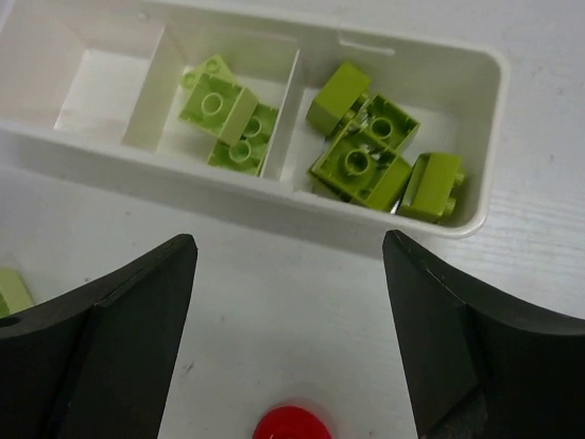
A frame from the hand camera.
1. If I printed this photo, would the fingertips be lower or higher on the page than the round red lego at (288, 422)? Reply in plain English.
In the photo, the fingertips appear higher than the round red lego at (288, 422).
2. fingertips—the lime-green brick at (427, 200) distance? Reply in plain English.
The Euclidean distance from the gripper fingertips to the lime-green brick at (427, 200) is 8.8 cm.
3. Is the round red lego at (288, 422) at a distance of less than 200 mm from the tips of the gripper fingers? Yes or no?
Yes
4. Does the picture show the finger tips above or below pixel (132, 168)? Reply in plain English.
In the picture, the finger tips are below pixel (132, 168).
